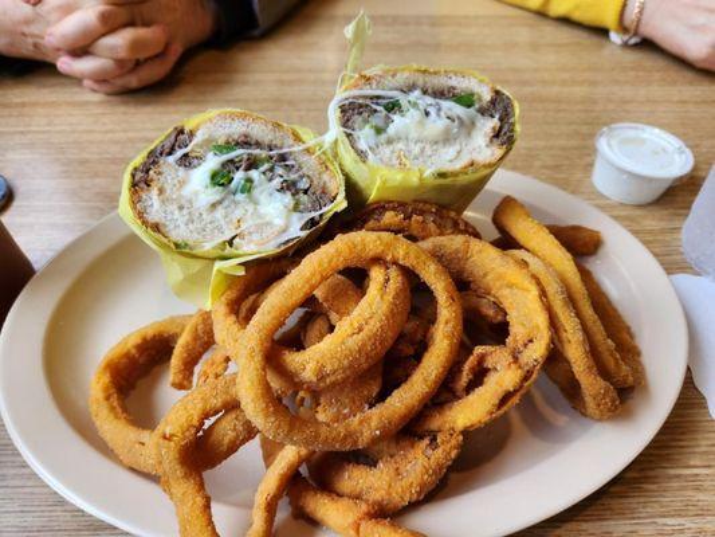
The small plastic cup at (639,163) appears at a camera distance of 54 cm.
The surface at (259,58) appears at a camera distance of 67 cm.
The yellow paper wrapper at (215,261) appears at a camera distance of 44 cm.
The sandwich half at (230,191) appears at a camera distance of 45 cm.
